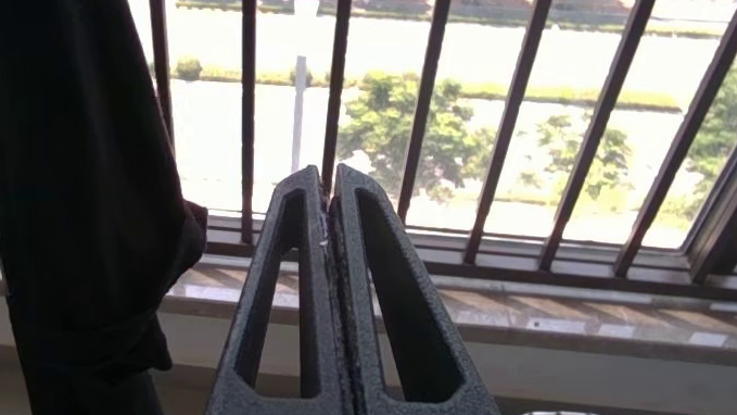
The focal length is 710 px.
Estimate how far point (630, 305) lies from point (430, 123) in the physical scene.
Roughly 0.47 m
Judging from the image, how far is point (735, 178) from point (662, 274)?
Roughly 0.19 m
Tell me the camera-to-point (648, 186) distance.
Roughly 1.20 m
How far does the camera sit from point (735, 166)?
Roughly 1.22 m
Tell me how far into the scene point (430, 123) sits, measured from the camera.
Roughly 1.12 m
